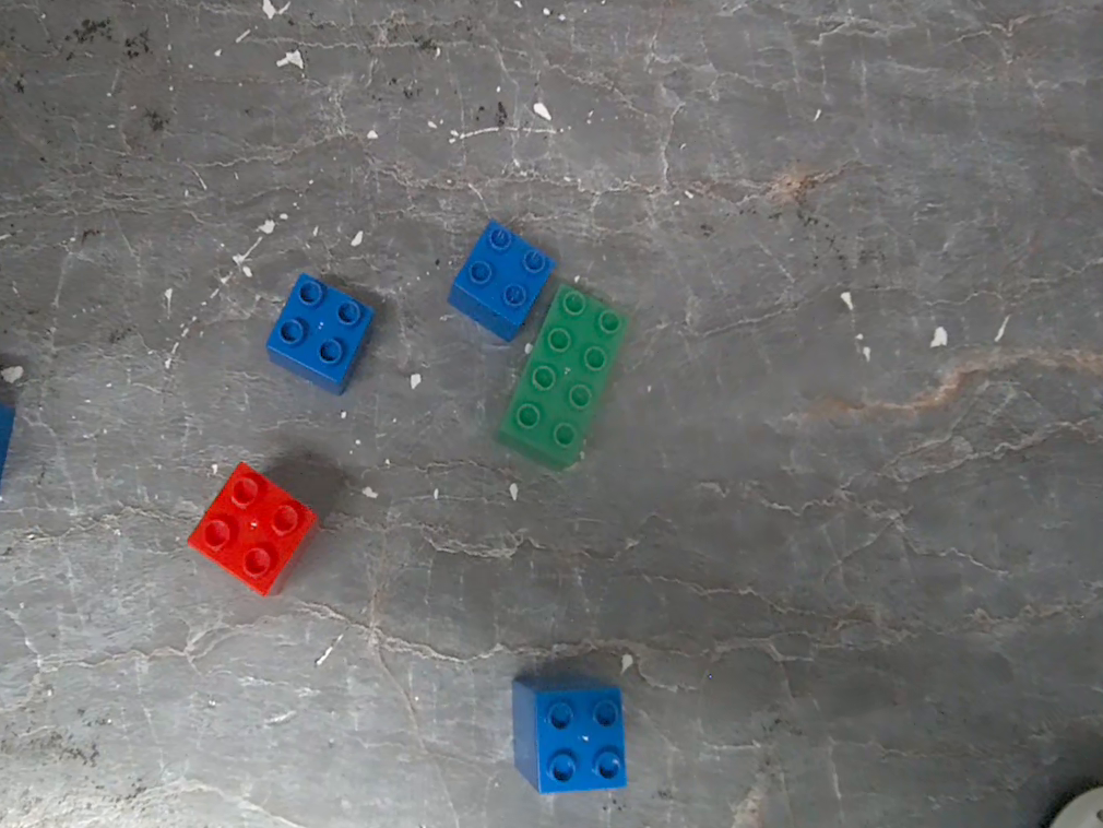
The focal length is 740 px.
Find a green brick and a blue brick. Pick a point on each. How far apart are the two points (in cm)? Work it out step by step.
Green brick: at (581, 335), depth ~ 29.7 cm
Blue brick: at (319, 335), depth ~ 28.3 cm
Offset in the image plane ~ 10.3 cm
Depth offset = 29.7 - 28.3 = 1.4 cm
Total distance = sqrt(offset in the image plane**2 + depth offset**2) = sqrt(10.3**2 + 1.4**2) = 10.4 cm
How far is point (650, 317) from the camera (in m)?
0.324
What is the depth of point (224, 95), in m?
0.312
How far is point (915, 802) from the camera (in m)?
0.308
